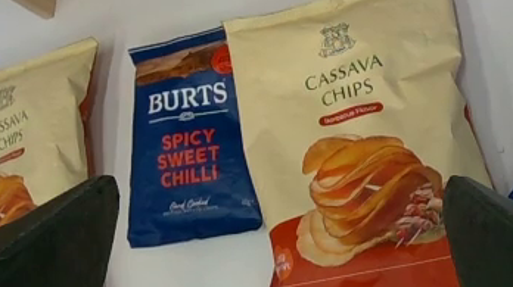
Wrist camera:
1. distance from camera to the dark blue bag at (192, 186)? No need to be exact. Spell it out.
fifty centimetres
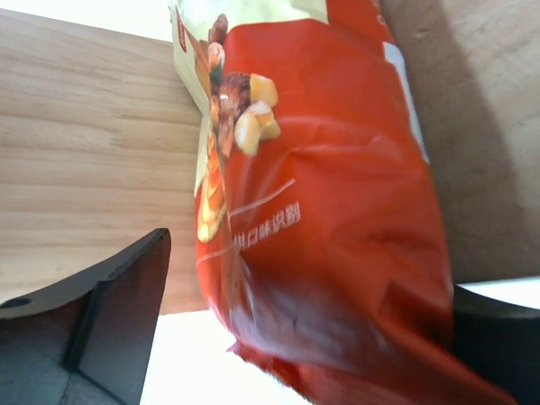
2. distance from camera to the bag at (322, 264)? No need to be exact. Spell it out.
seven centimetres
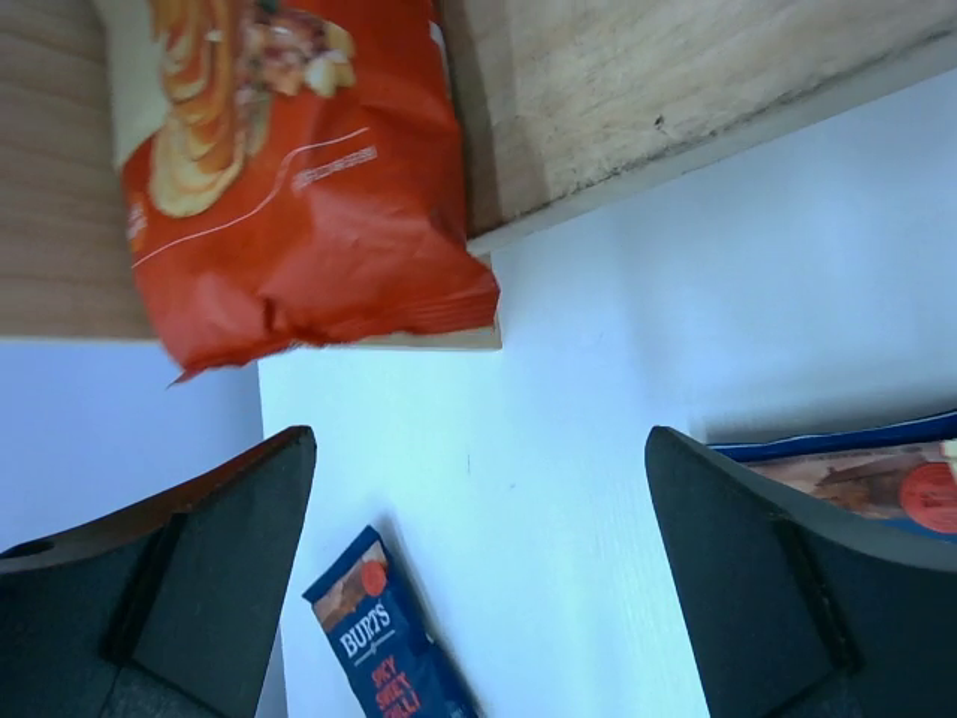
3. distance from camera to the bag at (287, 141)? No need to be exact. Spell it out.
seventeen centimetres
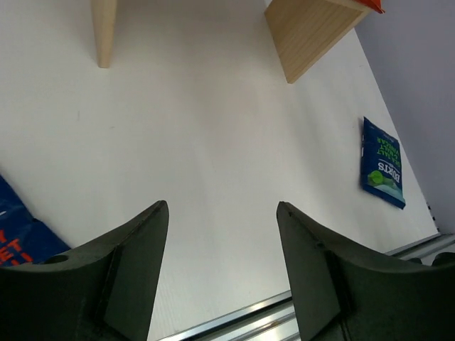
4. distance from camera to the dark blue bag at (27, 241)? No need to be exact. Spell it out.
thirty centimetres
